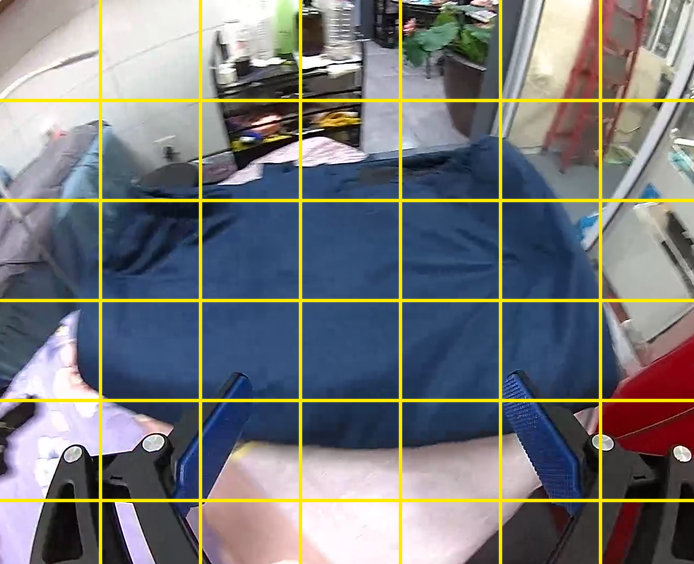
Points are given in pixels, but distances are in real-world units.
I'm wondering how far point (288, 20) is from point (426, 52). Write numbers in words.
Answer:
One hundred fifty-five centimetres.
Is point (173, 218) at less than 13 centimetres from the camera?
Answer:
No.
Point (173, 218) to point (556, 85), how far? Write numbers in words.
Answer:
One hundred eighty centimetres.
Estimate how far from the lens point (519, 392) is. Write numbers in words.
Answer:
Nine centimetres.
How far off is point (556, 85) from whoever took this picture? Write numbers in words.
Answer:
One hundred twenty centimetres.
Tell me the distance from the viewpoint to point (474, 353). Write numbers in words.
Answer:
Twenty-two centimetres.
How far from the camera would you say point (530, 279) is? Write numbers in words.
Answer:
Twenty-five centimetres.
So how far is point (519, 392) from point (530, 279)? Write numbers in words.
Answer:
Eighteen centimetres.
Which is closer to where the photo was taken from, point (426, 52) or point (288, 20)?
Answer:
Point (288, 20).
